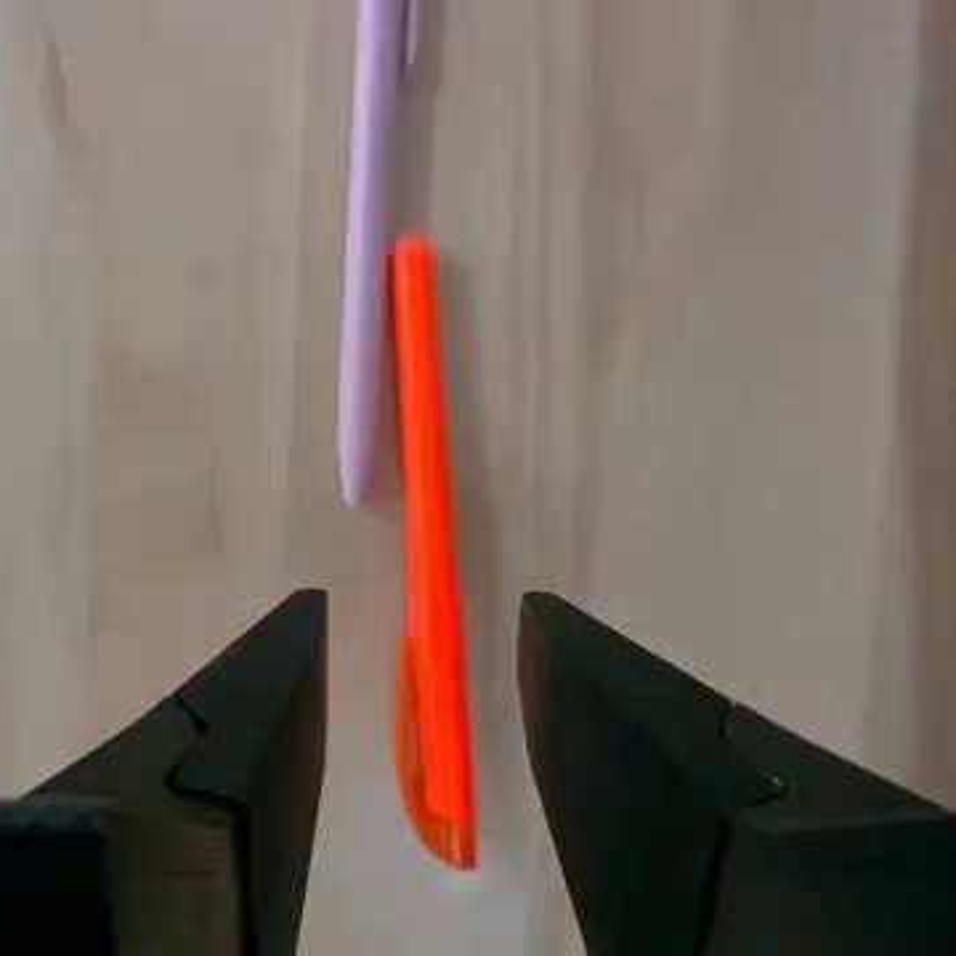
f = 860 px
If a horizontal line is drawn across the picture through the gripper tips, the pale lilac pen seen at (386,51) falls above it.
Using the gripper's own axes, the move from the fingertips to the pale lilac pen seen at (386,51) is 0.5 centimeters to the left, 7.9 centimeters up and 10.1 centimeters forward.
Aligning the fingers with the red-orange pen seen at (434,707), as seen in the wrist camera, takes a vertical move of 4.9 centimeters down.
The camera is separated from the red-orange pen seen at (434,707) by 17.8 centimeters.
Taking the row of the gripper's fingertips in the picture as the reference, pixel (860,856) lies below it.
